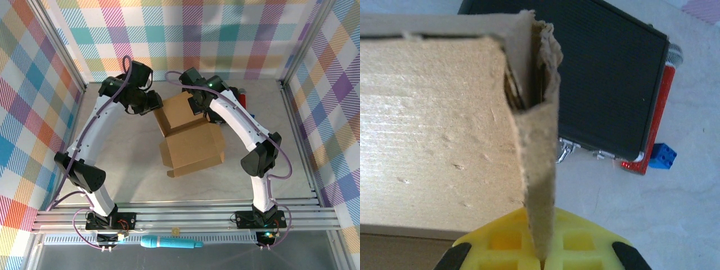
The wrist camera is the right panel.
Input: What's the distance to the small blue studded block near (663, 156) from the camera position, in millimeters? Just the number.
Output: 351
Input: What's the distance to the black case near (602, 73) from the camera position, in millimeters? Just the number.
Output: 301
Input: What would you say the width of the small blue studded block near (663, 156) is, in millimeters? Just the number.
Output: 37
